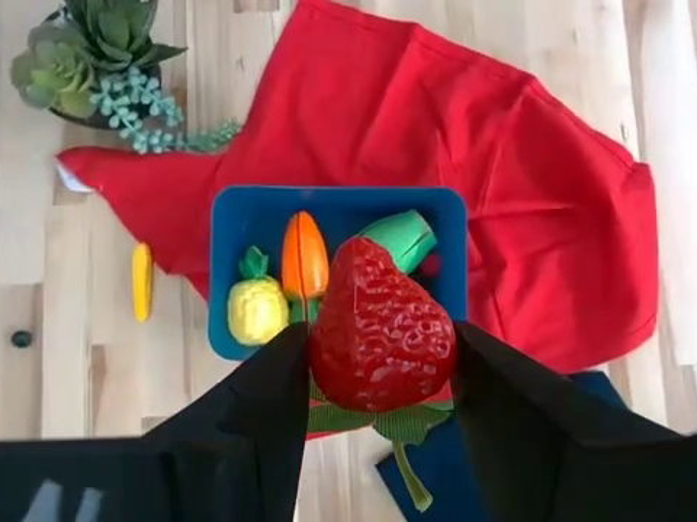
How far apart are the blue tupperware @ 234,218 and the red strawberry @ 381,326 in real space, point to point? In mm, please.
=> 306 millimeters
Depth estimate for the spot at 18,38, please. In mm, please.
=> 430 millimeters
Not the pixel distance, the real one: how far is the spot at 532,163 from the red cloth @ 504,173? In mm, please.
=> 25 millimeters
Between the spot at 607,257 and the spot at 18,38, what's the distance? In mm, please.
=> 564 millimeters
Along the camera's optical axis, how much farther is the spot at 289,154 than the red strawberry @ 381,326? In mm, please.
=> 318 millimeters
